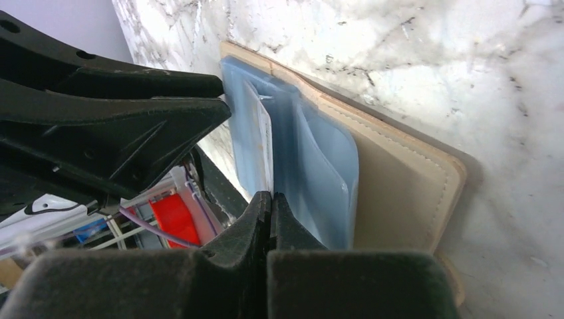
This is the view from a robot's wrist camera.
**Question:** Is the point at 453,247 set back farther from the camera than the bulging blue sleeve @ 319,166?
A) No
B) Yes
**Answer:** A)

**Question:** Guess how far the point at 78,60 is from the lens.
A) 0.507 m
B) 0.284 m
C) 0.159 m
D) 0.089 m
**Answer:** C)

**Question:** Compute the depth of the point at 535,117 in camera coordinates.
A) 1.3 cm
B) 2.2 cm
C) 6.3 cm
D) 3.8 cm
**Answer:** C)

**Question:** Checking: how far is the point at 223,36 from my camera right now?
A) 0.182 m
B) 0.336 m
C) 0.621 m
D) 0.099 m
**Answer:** A)

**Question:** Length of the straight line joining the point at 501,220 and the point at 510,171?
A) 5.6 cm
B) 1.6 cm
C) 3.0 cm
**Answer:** B)

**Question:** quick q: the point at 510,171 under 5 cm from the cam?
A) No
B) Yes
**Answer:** A)

